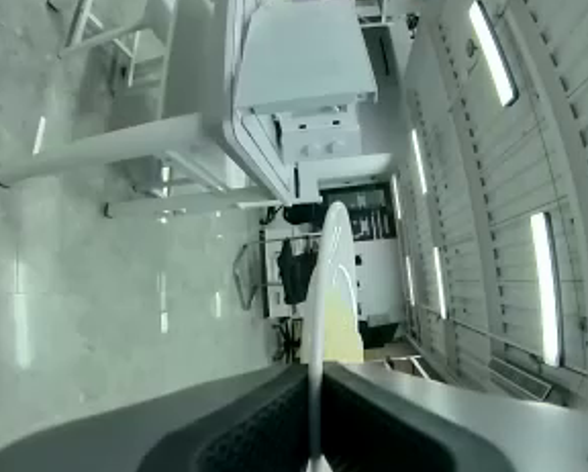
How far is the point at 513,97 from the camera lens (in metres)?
2.041

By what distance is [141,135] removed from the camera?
0.582 meters

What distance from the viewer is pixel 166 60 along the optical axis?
657 millimetres

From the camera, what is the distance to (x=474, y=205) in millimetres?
3486

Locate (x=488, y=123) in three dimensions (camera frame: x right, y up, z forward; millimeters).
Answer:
(2213, 1262, 3019)

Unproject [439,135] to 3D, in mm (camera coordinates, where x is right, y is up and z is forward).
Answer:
(2024, 1381, 3909)

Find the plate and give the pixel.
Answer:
(331, 280)

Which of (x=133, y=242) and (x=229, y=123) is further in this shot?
(x=133, y=242)

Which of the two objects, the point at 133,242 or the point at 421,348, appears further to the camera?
the point at 421,348

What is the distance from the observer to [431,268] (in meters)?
4.074

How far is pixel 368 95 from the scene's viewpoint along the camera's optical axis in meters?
0.452

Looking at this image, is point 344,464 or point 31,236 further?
point 31,236

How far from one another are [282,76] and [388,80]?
445.8 centimetres

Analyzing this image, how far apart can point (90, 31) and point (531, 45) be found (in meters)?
2.991

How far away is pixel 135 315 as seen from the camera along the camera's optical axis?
1286 millimetres

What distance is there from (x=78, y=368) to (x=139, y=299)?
440mm

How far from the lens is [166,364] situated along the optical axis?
145.9cm
